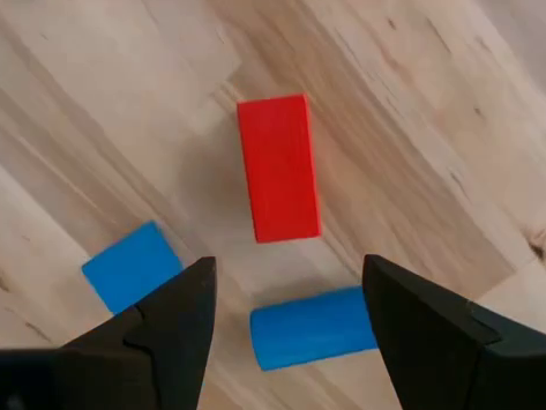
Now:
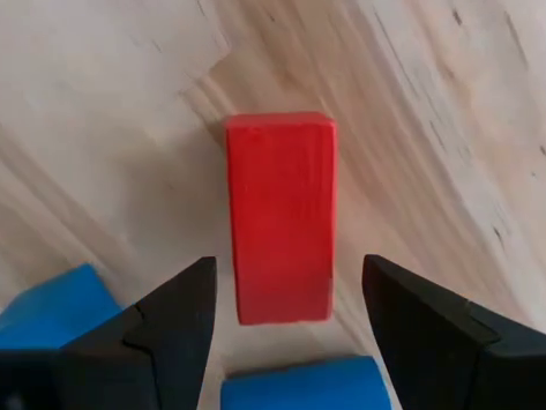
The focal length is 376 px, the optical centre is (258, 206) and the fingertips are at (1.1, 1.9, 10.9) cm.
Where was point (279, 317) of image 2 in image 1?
[285, 236]
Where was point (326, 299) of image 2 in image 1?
[316, 222]
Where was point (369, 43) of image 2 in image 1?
[334, 48]
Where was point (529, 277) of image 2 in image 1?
[490, 215]
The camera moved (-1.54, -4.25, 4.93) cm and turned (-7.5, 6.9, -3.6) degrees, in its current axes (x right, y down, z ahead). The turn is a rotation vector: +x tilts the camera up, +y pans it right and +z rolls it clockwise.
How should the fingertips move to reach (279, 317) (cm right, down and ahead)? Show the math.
Same point in image 1: (285, 236)
Lens distortion: small
With the camera's turn undone = (285, 236) rotated by (7.5, -6.9, 3.6) degrees = (239, 187)
Parallax in y = 187 - 317 = -130 px
Pixels from centre = 187 - 206 = -19 px
Depth = (focal length * move down - pixels from centre * move ahead) / parallax = (376 * (-4.25) - (-19) * 4.93) / (-130) = (-1598 - (-93.67)) / (-130) = -1504.33 / (-130) = 11.6 cm
Right of the camera = (x - centre x) * depth / focal length = (279 - 258) * 11.6 / 376 = 0.6 cm
Down from the camera = (y - centre y) * depth / focal length = (317 - 206) * 11.6 / 376 = 3.4 cm
From the fingertips = (right, down, depth) - fingertips = (0.6, 3.4, 11.6) - (1.1, 1.9, 10.9) = (-0.5, 1.5, 0.7) cm
Would closing now pinch that exact spot? maybe
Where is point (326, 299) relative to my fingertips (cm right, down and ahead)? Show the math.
Same point in image 1: (316, 222)
Lens distortion: small
With the camera's turn undone = (316, 222) rotated by (7.5, -6.9, 3.6) degrees = (271, 175)
Parallax in y = 175 - 299 = -124 px
Pixels from centre = 175 - 206 = -31 px
Depth = (focal length * move down - pixels from centre * move ahead) / parallax = (376 * (-4.25) - (-31) * 4.93) / (-124) = (-1598 - (-152.83)) / (-124) = -1445.17 / (-124) = 11.7 cm
Right of the camera = (x - centre x) * depth / focal length = (326 - 258) * 11.7 / 376 = 2.1 cm
Down from the camera = (y - centre y) * depth / focal length = (299 - 206) * 11.7 / 376 = 2.9 cm
From the fingertips = (right, down, depth) - fingertips = (2.1, 2.9, 11.7) - (1.1, 1.9, 10.9) = (1.0, 1.0, 0.8) cm
Would closing now pinch that exact spot? maybe
